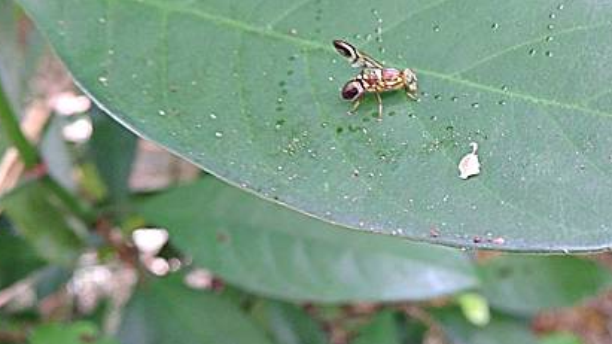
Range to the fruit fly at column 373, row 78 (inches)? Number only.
5.3
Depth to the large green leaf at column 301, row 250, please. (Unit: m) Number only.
0.198
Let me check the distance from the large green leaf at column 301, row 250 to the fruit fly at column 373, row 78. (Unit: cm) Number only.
7.0
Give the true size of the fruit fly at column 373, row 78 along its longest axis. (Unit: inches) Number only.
0.4
